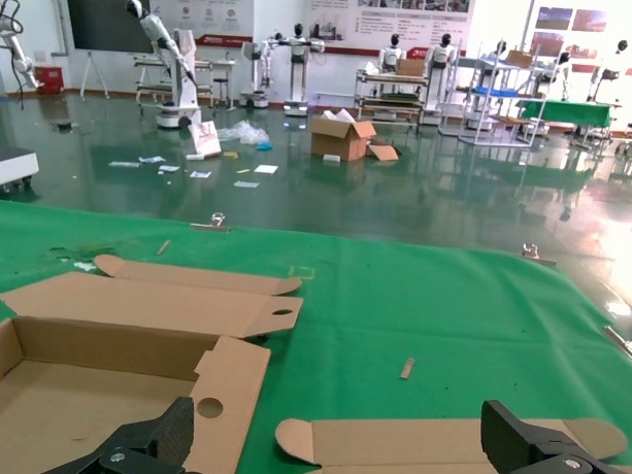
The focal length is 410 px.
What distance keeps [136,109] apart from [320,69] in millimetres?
2563

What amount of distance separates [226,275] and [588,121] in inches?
207.57

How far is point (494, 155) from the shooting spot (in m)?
4.555

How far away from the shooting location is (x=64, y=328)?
401 millimetres

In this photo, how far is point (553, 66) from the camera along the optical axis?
4723mm

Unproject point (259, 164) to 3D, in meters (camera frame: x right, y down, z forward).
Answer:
(-0.535, -0.686, 3.815)

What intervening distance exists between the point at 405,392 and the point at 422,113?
552.6 cm

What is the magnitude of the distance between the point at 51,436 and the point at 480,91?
18.100 feet

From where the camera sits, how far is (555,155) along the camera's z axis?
4.732 metres

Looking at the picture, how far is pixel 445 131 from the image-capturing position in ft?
17.463

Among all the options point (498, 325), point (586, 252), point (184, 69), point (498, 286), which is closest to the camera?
point (498, 325)

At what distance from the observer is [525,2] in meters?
5.065

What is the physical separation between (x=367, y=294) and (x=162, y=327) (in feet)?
0.944

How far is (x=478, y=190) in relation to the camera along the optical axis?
138.92 inches

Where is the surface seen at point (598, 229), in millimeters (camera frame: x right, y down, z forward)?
(2052, -56, 2917)

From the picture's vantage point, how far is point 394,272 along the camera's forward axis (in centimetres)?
64.3

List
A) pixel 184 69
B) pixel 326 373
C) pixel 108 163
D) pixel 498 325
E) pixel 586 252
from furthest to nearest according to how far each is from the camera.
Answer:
pixel 184 69 > pixel 108 163 > pixel 586 252 > pixel 498 325 > pixel 326 373

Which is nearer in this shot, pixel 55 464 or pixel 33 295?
pixel 55 464

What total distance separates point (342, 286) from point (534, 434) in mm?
468

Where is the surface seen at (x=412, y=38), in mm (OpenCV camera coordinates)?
(1308, -2681, 5425)

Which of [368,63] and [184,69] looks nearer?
[184,69]

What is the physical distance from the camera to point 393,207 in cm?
308.8
